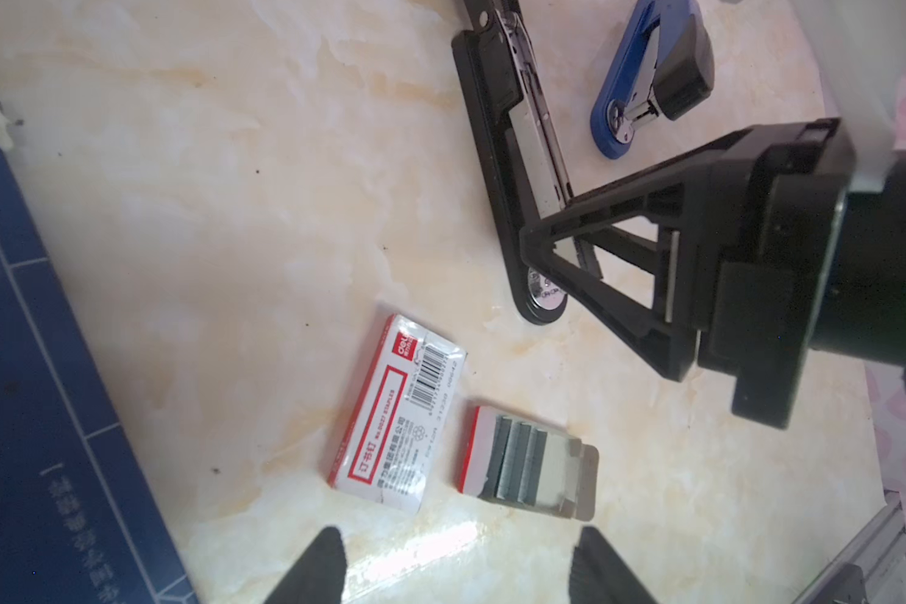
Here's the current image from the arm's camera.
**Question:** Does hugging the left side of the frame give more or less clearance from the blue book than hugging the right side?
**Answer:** less

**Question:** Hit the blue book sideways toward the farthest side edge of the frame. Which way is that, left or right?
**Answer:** right

